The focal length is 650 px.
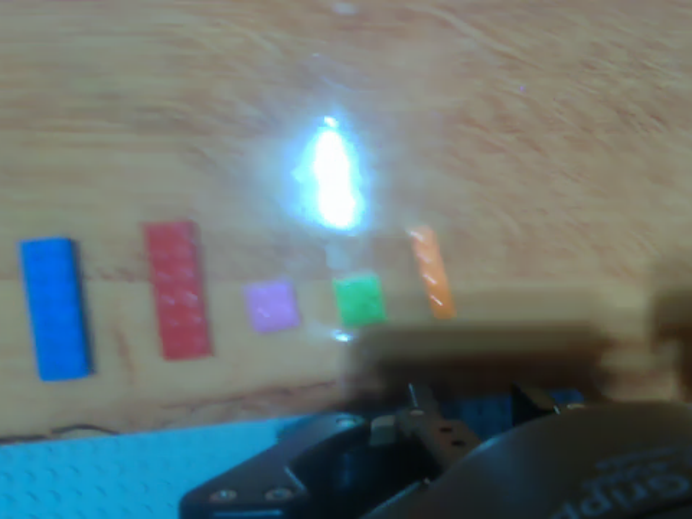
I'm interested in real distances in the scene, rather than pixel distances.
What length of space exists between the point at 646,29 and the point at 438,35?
0.077 m

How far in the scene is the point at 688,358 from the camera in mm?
241

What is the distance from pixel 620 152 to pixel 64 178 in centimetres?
20.4

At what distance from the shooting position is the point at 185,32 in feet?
0.787

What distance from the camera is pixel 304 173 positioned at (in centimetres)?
24.0

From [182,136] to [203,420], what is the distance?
104mm

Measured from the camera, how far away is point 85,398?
241 millimetres

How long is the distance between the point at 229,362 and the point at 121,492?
59 mm

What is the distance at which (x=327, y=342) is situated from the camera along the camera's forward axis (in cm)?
24.1

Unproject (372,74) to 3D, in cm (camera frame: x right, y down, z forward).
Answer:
(1.0, -6.8, 24.0)

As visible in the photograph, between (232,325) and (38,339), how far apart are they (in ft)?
0.217

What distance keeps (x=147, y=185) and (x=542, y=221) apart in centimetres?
14.6

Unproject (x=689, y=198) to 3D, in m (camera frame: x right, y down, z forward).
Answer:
(0.128, -0.023, 0.241)

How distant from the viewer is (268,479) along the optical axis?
11.1cm

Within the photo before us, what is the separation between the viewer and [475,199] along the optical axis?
0.789ft

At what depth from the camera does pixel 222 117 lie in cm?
24.0

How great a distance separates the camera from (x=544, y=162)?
240 millimetres

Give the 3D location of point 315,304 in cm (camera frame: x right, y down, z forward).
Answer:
(-1.1, 1.7, 24.1)
